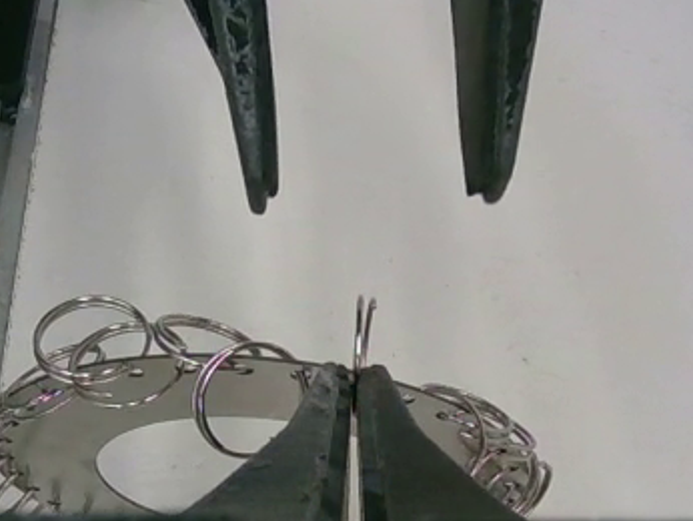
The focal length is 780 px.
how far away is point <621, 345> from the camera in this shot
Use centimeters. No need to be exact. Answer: Around 44 centimeters.
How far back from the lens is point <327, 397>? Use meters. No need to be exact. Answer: Close to 0.12 meters.
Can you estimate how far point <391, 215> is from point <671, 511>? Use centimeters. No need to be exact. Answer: Around 21 centimeters, point to point.
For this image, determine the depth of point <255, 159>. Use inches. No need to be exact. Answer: Estimated at 5 inches.
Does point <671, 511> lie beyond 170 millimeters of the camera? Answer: Yes
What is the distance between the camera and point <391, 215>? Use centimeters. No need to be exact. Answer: Estimated at 44 centimeters.
